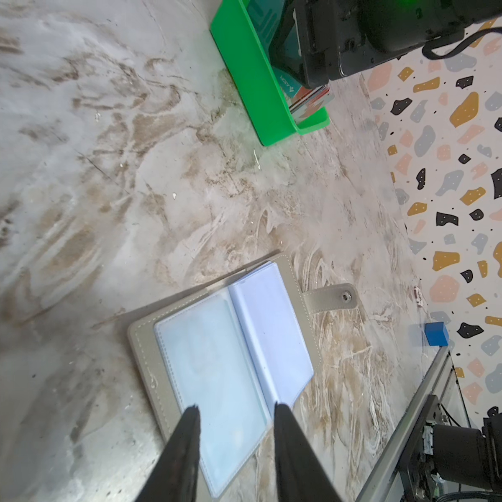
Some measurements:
Along where the gripper points, the separation between its tips and the small green tray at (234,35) is 24cm.
In the camera picture, the jaws need to travel toward the small green tray by going up.
